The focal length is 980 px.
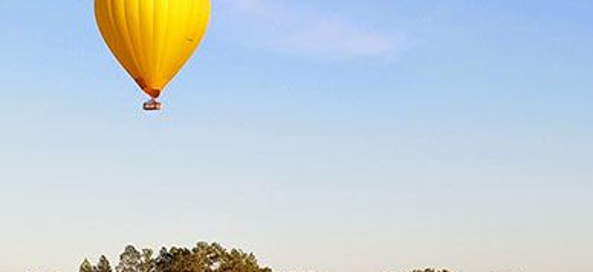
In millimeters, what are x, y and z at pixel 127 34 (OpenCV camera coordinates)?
(-4335, -2610, 24994)

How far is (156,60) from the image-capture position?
24999 mm

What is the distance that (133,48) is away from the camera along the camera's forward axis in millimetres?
25041

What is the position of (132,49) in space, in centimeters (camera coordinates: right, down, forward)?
(-423, -222, 2507)

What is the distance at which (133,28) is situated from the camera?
24.9 meters

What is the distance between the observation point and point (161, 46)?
2509 centimetres

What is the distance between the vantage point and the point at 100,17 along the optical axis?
25.7 metres

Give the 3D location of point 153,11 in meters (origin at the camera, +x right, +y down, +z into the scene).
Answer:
(-3.65, -3.18, 24.91)

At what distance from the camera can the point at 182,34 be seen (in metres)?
25.3

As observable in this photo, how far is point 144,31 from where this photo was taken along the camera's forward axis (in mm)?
24890

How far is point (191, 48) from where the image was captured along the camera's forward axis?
25949 mm

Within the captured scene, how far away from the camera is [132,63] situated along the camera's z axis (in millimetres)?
25110
